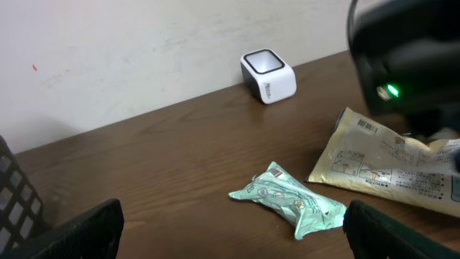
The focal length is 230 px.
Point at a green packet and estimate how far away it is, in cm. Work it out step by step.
Position in the image: (313, 212)
Edges: (253, 180), (330, 228)
Size in the image = sqrt((330 - 253)^2 + (228 - 180)^2) = 91 px
Real size: about 9.9 cm
Distance from the camera = focal length * real size / size in the image = 230 * 9.9 / 91 = 25.0 cm
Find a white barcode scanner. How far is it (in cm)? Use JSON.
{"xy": [269, 76], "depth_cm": 47.7}
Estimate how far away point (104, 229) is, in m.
0.088
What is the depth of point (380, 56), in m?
0.132
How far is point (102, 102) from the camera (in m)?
0.532
